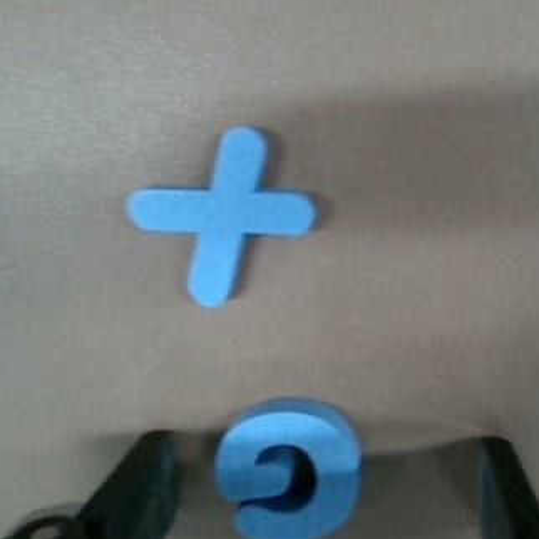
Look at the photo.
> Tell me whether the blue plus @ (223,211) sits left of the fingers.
Yes.
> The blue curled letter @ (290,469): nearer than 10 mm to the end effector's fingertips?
No.
